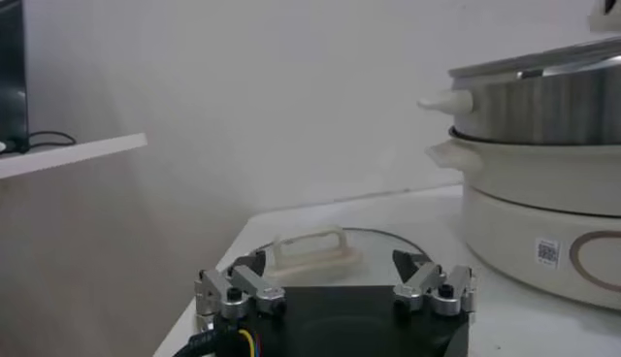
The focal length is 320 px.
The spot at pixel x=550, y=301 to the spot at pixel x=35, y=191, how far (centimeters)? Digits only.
94.3
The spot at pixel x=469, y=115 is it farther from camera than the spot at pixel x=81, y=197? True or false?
false
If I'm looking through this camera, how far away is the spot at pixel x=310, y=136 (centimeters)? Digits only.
64.0
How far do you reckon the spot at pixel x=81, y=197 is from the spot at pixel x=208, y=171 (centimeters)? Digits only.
30.5
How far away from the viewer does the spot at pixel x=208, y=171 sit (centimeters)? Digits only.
67.2
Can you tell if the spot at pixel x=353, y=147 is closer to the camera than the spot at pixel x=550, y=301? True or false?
false
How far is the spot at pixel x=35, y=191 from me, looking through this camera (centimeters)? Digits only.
70.6
